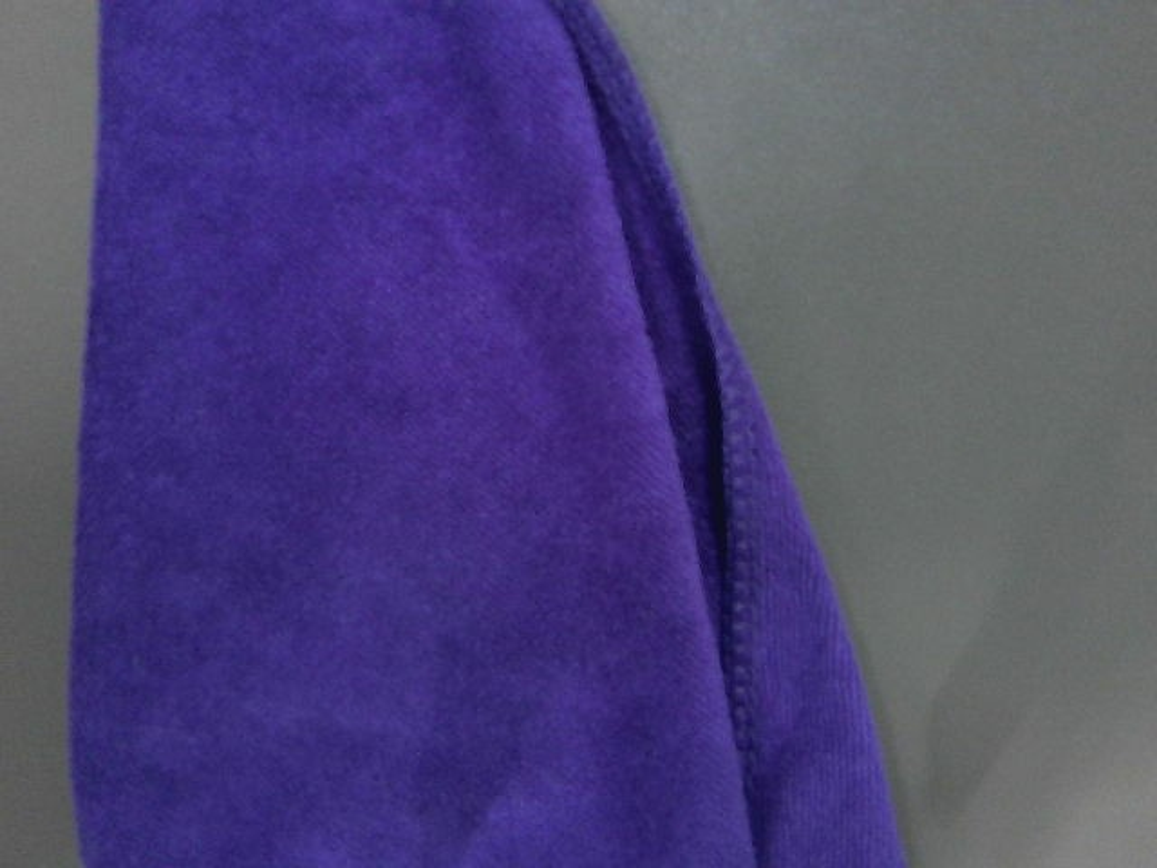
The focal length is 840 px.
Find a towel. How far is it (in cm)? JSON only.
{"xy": [452, 583], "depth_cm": 15.0}
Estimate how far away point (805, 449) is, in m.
0.156
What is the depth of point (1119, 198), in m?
0.151
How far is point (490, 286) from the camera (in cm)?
14.6
